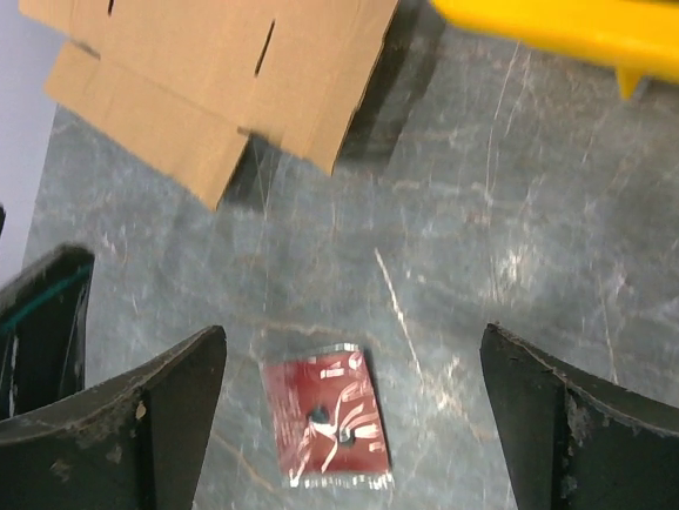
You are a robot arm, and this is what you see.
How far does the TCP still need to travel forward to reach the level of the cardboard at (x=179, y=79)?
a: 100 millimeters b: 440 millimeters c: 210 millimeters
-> c
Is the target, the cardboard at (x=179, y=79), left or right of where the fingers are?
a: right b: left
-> b
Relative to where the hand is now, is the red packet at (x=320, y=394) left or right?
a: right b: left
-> b
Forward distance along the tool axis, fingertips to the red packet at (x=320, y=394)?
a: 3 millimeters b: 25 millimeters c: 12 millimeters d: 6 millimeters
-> b
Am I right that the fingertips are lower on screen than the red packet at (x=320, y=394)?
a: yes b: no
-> b
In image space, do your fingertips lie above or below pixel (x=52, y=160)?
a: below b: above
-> a
